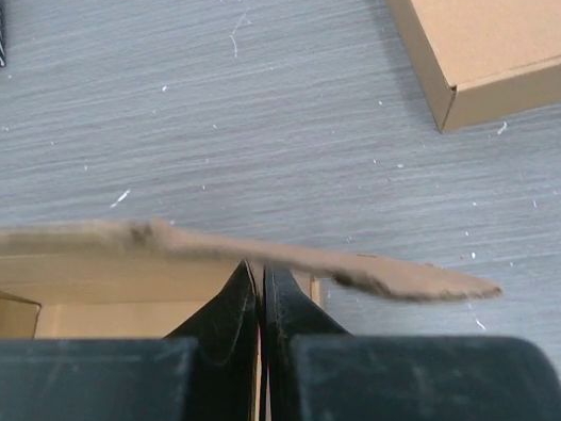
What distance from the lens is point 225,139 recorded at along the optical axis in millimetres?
391

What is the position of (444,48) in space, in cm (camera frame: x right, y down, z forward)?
(12.2, -12.0, 31.4)

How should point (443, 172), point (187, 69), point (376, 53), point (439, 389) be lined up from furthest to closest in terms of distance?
point (187, 69) → point (376, 53) → point (443, 172) → point (439, 389)

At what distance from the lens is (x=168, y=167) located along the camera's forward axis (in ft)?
1.283

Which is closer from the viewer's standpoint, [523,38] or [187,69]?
[523,38]

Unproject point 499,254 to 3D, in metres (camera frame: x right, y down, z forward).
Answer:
(0.165, 0.033, 0.318)

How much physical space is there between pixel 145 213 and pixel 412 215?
23.3 cm

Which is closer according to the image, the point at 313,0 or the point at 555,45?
the point at 555,45

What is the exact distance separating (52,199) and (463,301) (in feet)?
1.242

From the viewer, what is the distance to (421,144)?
35.7 centimetres

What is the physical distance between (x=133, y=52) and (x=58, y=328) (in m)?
0.291

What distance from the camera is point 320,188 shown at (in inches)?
14.13

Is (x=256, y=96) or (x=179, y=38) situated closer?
(x=256, y=96)

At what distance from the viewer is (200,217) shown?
368 mm

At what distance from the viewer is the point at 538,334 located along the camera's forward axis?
29.5 cm

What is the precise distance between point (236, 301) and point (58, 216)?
1.173 ft

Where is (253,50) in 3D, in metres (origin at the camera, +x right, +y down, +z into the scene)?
(-0.027, -0.161, 0.420)

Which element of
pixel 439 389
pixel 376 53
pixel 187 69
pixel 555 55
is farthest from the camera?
pixel 187 69

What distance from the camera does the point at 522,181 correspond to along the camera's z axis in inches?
13.10

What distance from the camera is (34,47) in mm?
477

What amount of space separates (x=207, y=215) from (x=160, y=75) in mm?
169

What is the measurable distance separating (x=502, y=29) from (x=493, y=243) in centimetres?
15.8

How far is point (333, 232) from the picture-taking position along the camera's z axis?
1.129 ft
